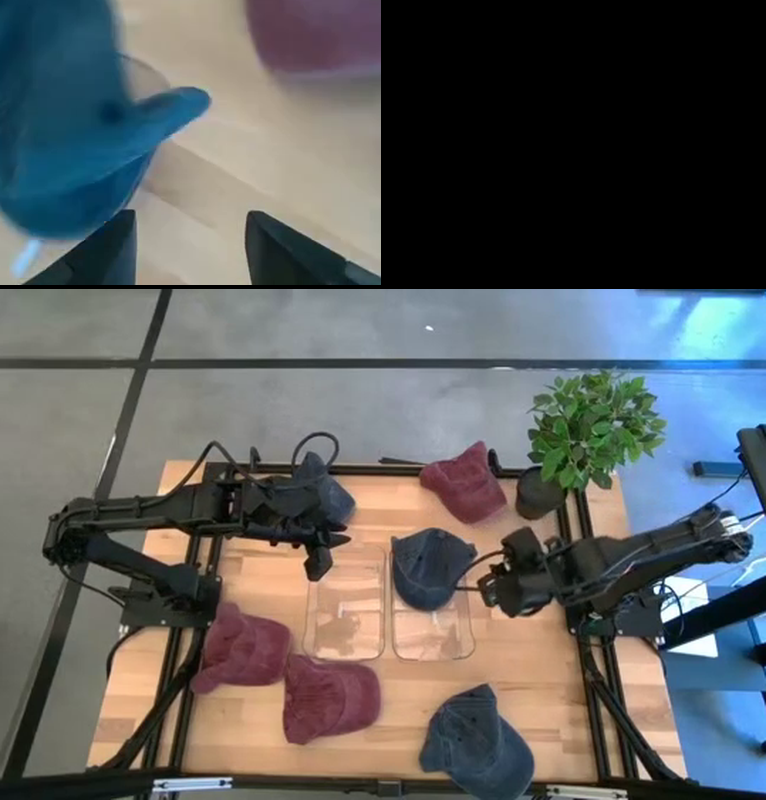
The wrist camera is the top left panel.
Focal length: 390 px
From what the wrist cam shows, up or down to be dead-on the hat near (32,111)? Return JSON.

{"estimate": "up"}

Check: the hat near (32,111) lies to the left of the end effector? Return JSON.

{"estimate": true}

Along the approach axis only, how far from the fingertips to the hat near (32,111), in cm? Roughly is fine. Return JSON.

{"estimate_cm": 7}

